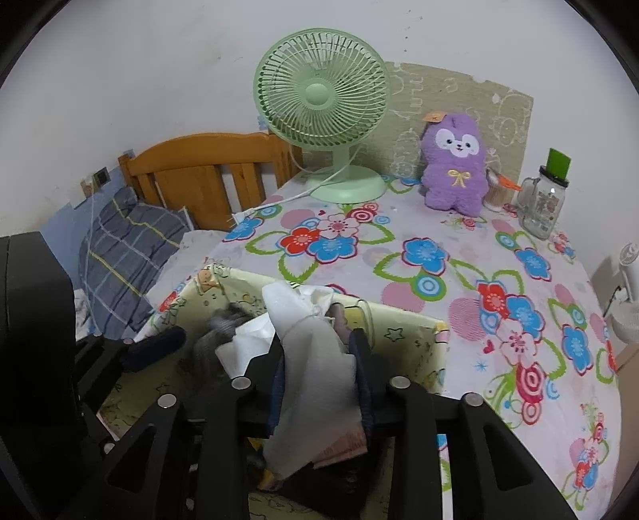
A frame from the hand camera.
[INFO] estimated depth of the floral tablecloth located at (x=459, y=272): 0.31 m
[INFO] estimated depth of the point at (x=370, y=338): 0.17 m
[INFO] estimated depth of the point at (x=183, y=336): 0.16 m
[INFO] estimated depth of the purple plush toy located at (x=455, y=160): 0.37 m
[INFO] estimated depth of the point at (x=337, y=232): 0.39 m
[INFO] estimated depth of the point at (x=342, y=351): 0.10 m
